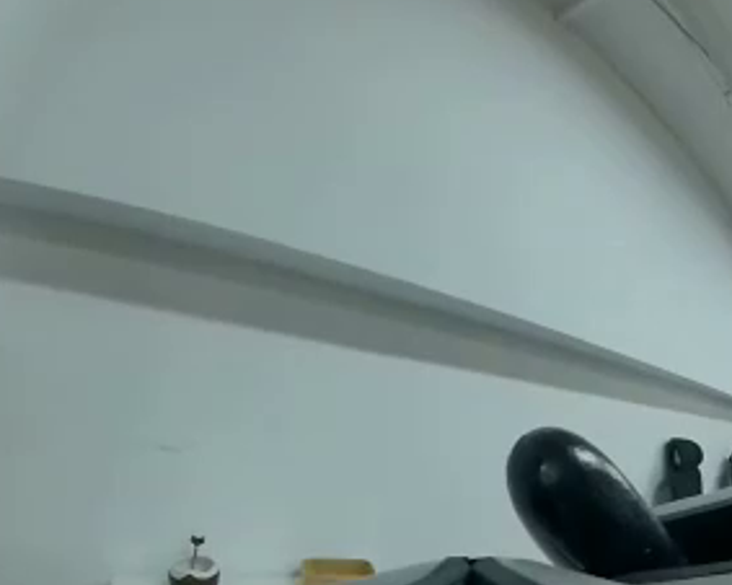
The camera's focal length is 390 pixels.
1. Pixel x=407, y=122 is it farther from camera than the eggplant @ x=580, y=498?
Yes
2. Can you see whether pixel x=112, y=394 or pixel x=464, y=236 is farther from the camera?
Pixel x=464, y=236
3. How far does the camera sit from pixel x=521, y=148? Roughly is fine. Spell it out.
One thousand two hundred seventy-four millimetres
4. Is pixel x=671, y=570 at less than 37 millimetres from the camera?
No
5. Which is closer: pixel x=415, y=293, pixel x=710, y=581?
Pixel x=710, y=581
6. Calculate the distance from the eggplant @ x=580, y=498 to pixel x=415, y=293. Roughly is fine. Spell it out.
Nine hundred twenty-nine millimetres
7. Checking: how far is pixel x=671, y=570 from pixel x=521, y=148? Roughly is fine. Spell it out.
One thousand four hundred five millimetres
